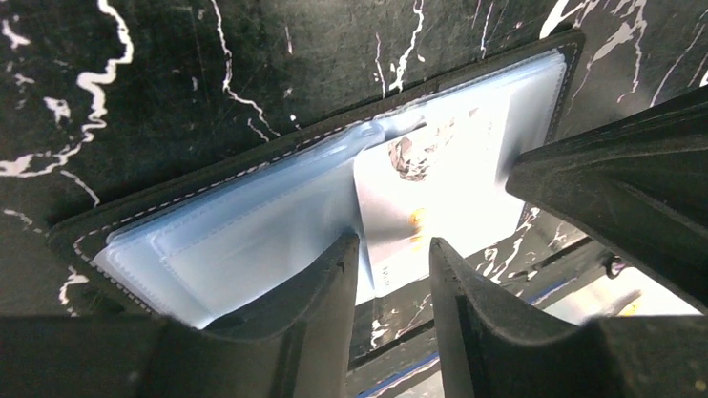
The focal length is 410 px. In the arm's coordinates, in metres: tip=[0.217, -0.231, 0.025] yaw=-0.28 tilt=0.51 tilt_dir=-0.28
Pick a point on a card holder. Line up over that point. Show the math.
Card holder: at (192, 245)
Spot straight below the gripper: (387, 236)
Offset right in the picture ≈ -0.056 m
Offset up in the picture ≈ 0.036 m (measured in the arm's xy plane; from this camera angle, the point appears below the landing spot)
Picture right, in the arm's axes = (cos(yaw), sin(yaw)) = (cos(-0.28), sin(-0.28)) = (0.961, -0.276)
Picture up, in the arm's axes = (-sin(yaw), cos(yaw)) = (0.276, 0.961)
Move = offset right × picture right + offset up × picture up = -0.056 × (0.961, -0.276) + 0.036 × (0.276, 0.961) = (-0.044, 0.050) m
New position = tip + move = (0.217, -0.231) + (-0.044, 0.050) = (0.173, -0.181) m
Distance to move = √((-0.044)² + 0.050²) = 0.067 m
Lined up to begin with (within 0.02 m)? 0.067 ≥ 0.02, so no
